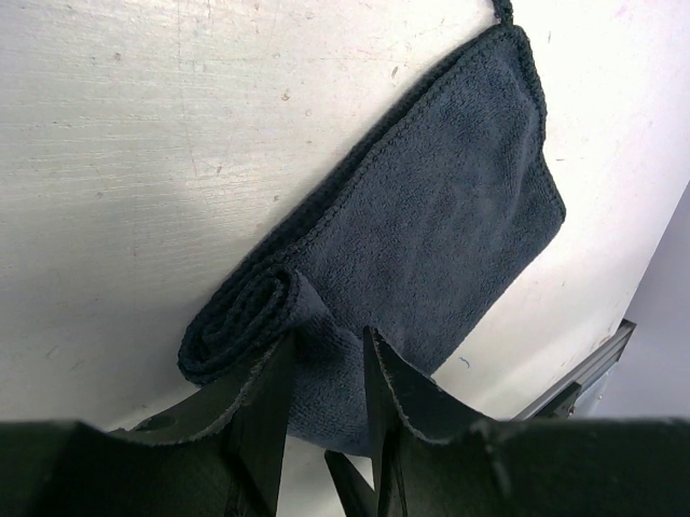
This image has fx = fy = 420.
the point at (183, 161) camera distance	110 mm.
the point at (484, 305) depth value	243 mm.
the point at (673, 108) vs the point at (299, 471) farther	The point at (673, 108).
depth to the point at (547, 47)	197 mm.
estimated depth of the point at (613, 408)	720 mm.
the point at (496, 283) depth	242 mm.
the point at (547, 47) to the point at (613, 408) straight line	729 mm.
